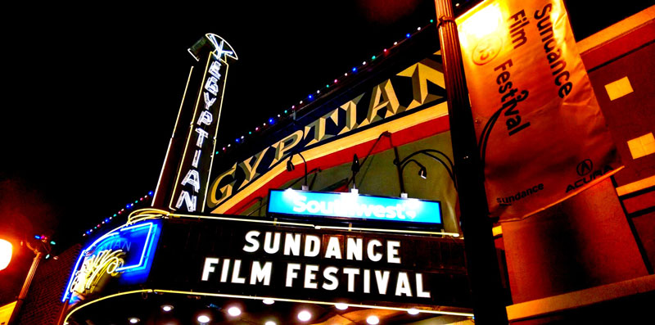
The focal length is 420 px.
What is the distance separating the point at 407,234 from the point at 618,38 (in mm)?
4410

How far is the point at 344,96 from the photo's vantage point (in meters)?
11.0

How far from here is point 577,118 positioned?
13.9 feet

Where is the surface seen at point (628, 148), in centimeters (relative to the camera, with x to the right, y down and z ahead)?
(410, -19, 578)

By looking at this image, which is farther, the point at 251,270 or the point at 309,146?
the point at 309,146

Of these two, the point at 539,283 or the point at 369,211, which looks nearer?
the point at 539,283

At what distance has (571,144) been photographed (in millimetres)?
4145

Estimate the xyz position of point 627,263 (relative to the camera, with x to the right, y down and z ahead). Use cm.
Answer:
(352, 118, 498)

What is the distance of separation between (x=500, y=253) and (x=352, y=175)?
386cm

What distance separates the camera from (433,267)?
641 cm

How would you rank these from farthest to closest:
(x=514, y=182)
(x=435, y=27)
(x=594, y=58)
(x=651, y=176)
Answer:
(x=435, y=27), (x=594, y=58), (x=651, y=176), (x=514, y=182)

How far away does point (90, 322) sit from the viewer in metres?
7.82

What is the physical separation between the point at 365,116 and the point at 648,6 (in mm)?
5557

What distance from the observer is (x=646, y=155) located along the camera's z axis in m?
5.59

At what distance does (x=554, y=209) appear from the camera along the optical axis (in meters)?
5.91

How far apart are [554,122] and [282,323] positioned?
549 centimetres

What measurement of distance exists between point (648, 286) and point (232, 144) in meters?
11.3

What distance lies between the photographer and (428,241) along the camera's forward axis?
6.57 m

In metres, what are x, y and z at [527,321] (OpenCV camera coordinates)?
(2.57, 2.04, 5.46)

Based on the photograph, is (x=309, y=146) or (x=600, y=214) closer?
(x=600, y=214)

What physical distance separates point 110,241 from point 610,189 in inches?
314

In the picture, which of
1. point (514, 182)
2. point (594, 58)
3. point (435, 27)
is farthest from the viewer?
point (435, 27)

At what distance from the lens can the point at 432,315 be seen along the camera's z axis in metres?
6.77
